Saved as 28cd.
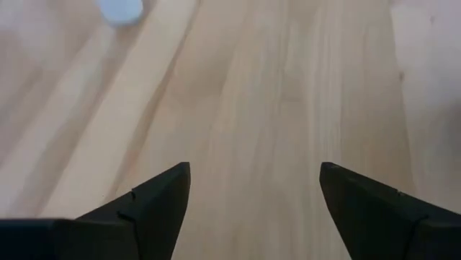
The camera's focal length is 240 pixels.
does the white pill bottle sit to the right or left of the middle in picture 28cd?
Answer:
Left.
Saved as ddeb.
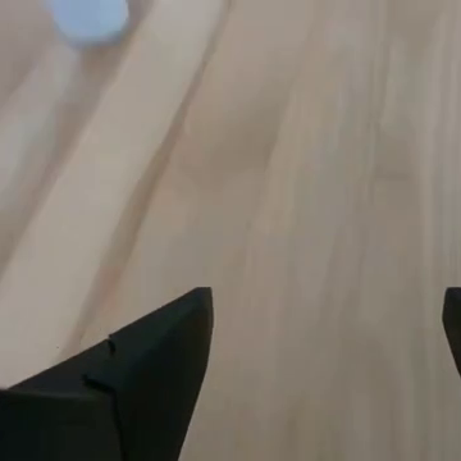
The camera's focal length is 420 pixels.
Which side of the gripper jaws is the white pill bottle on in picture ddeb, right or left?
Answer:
Left.
